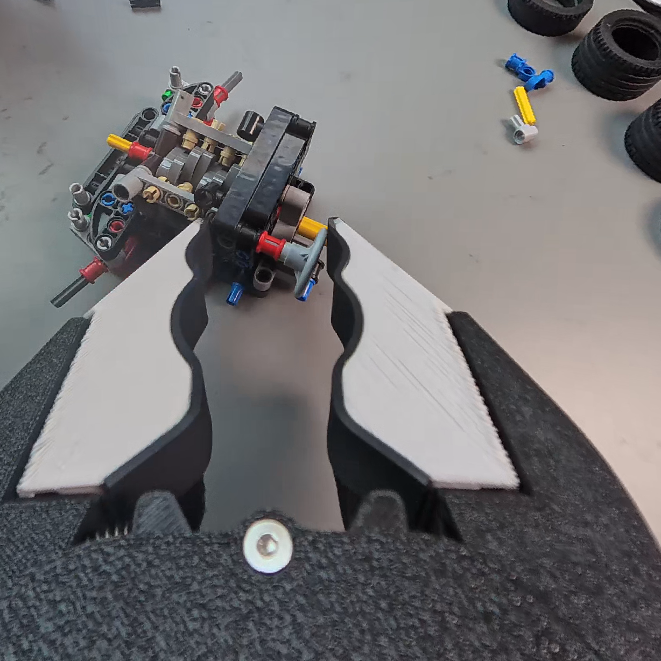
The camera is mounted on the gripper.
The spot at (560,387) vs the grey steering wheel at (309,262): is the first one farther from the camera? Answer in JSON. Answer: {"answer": true}
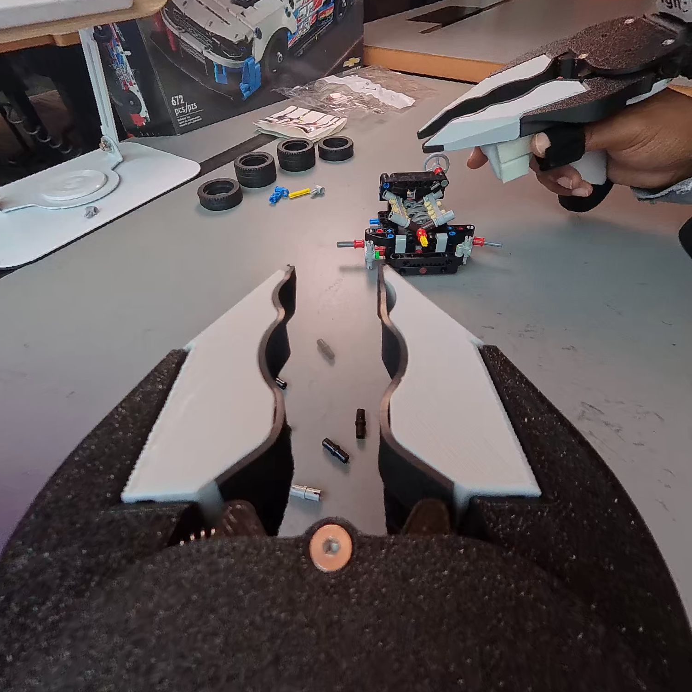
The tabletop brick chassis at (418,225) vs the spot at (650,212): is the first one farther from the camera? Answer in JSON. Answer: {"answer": false}
